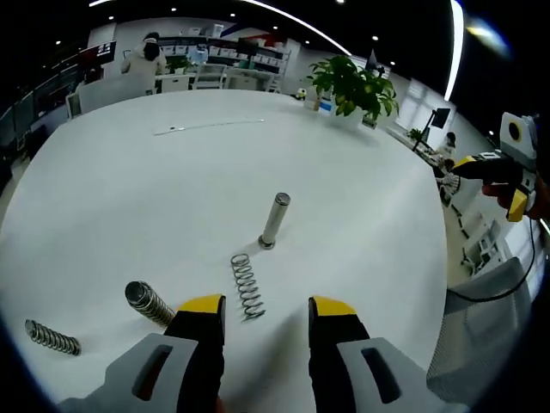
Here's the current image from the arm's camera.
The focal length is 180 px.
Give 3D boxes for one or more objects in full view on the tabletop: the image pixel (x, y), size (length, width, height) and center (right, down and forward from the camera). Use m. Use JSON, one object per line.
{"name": "thin metal rod", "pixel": [267, 239], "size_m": [0.015, 0.009, 0.057], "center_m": [-0.002, 0.015, 0.153]}

